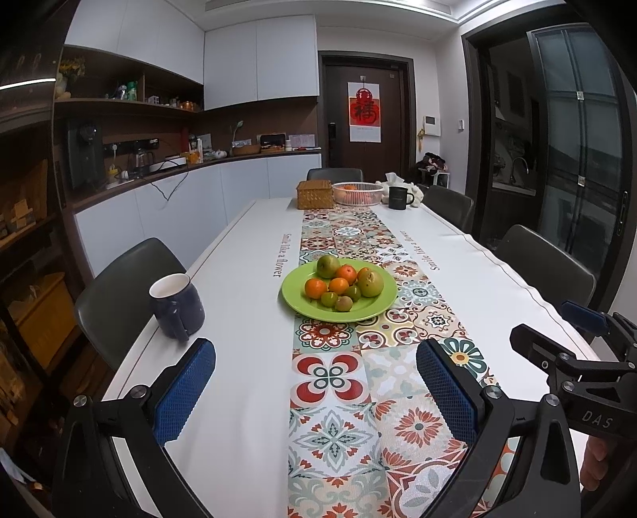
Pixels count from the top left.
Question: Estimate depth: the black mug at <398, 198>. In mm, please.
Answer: 998 mm from the camera.

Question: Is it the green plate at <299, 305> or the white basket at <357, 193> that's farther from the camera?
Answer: The white basket, by depth.

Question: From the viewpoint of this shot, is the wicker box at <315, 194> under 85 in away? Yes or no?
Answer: Yes.

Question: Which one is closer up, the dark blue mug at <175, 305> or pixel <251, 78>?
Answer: The dark blue mug at <175, 305> is the nearer one.

